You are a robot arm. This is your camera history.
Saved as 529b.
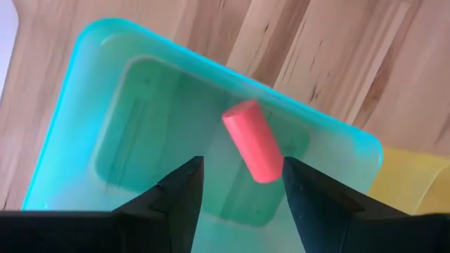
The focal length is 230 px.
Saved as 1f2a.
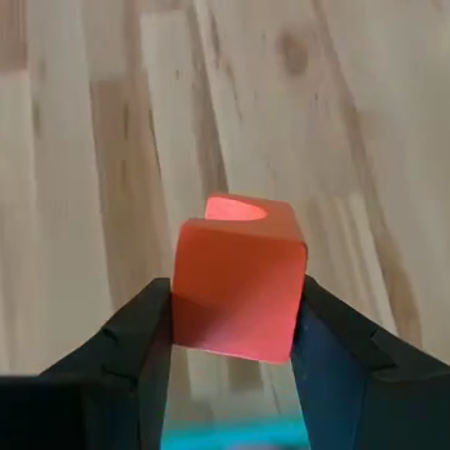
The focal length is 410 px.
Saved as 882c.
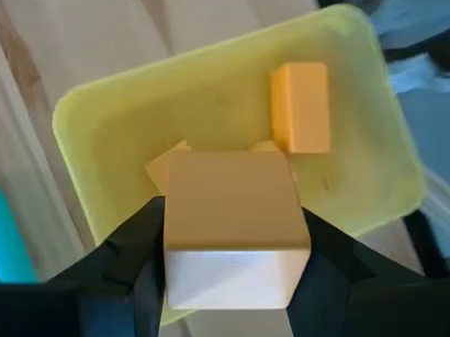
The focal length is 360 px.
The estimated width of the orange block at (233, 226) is 0.03 m.
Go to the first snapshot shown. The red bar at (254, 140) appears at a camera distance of 0.17 m.
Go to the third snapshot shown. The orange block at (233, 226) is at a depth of 0.08 m.
